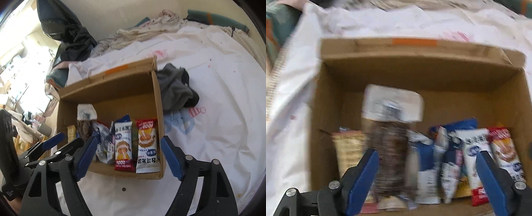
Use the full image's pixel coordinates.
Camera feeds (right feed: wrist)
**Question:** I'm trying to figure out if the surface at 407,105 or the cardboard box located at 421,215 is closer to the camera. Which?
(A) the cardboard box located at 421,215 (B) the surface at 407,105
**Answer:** A

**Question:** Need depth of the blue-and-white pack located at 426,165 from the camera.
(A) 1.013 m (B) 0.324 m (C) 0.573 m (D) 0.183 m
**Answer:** D

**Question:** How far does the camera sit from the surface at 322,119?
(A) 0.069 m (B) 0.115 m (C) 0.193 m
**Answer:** C

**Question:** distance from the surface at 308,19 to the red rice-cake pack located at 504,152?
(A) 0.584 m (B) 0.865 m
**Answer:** A

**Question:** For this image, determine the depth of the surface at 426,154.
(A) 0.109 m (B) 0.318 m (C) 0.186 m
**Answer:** C

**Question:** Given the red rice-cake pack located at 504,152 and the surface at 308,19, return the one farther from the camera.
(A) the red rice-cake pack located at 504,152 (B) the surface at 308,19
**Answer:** B

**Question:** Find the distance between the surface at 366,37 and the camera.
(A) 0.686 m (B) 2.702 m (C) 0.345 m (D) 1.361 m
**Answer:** C

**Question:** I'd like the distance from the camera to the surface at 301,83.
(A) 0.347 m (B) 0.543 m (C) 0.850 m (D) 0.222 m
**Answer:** A

